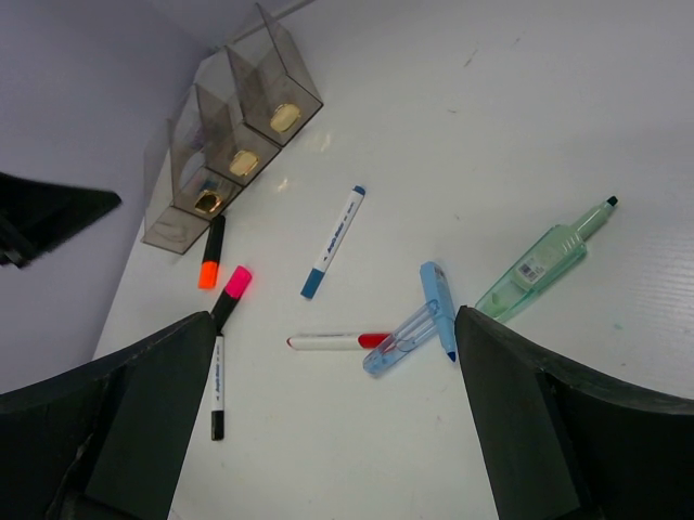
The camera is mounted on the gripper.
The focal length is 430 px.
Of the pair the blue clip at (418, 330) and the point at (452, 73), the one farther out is the point at (452, 73).
